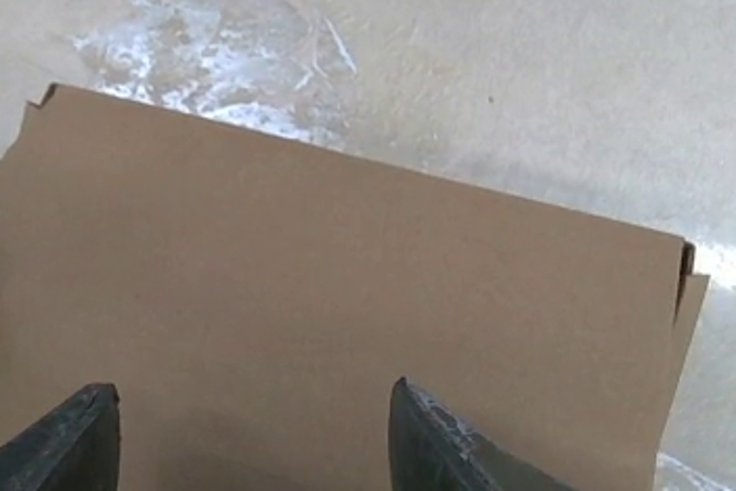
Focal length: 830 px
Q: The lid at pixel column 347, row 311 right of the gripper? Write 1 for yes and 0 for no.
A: 1
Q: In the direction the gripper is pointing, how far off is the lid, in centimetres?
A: approx. 3.4 centimetres
